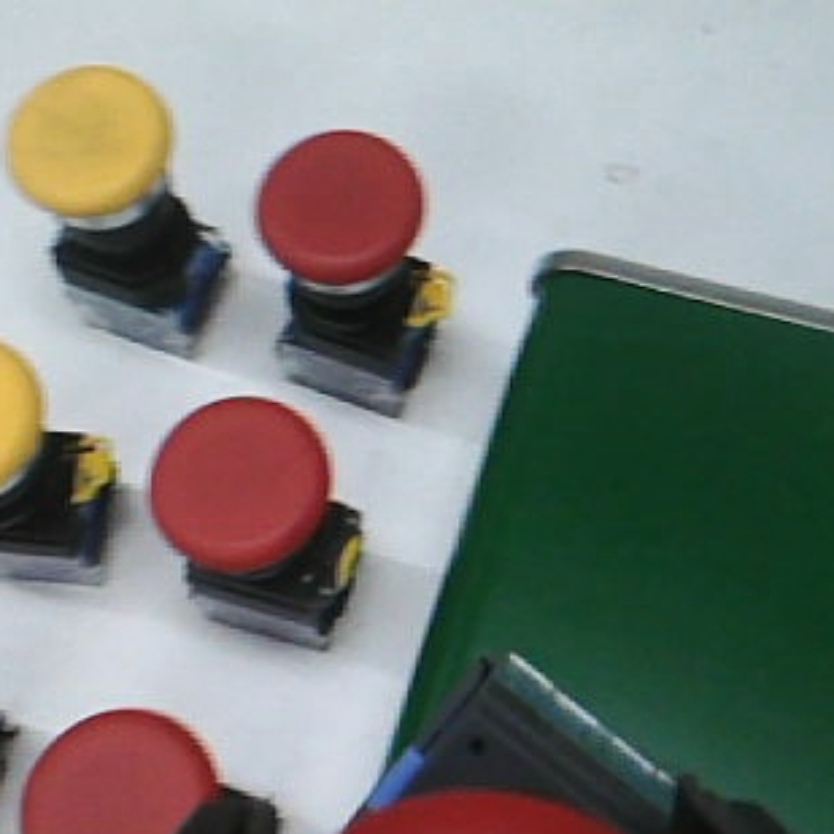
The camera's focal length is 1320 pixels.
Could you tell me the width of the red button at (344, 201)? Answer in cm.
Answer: 3.6
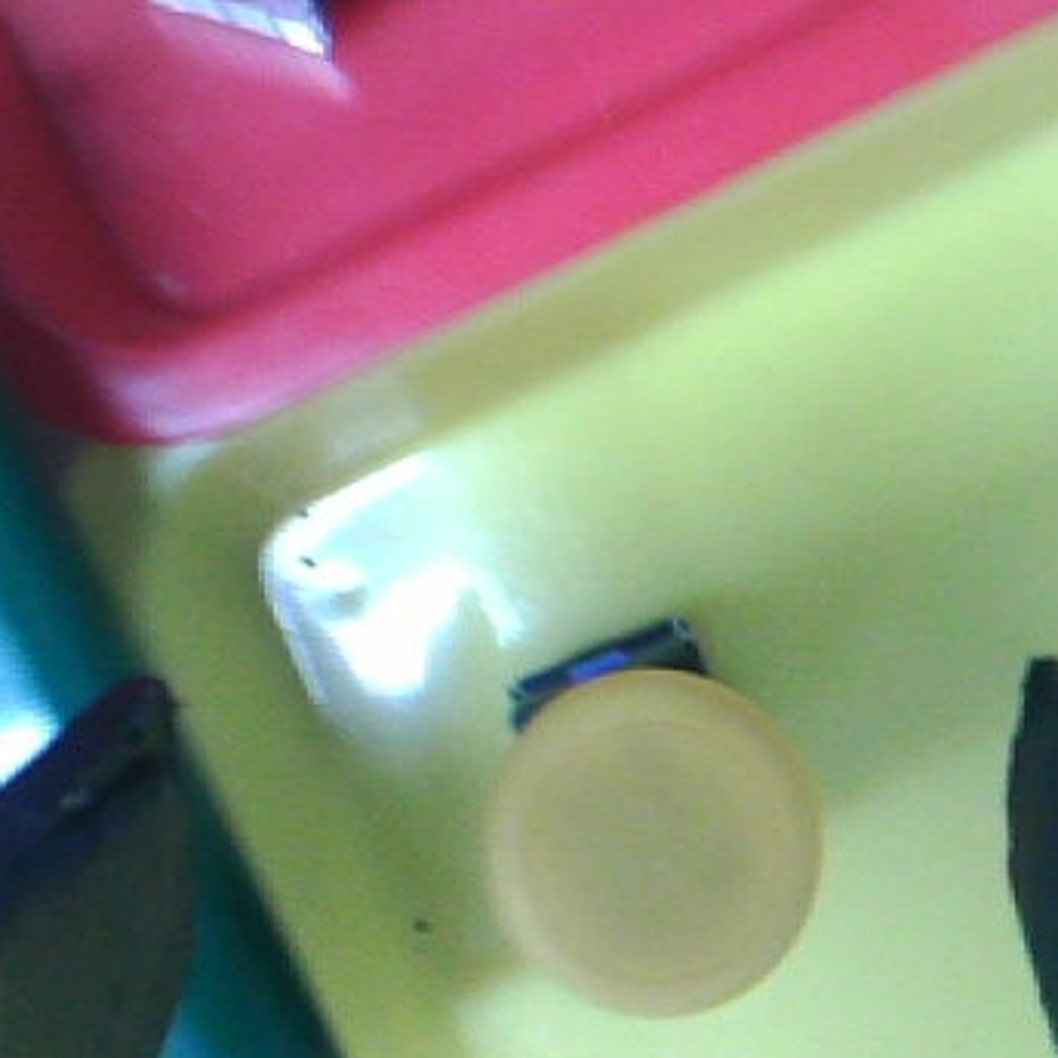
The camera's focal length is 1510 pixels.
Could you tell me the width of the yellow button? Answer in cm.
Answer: 3.8
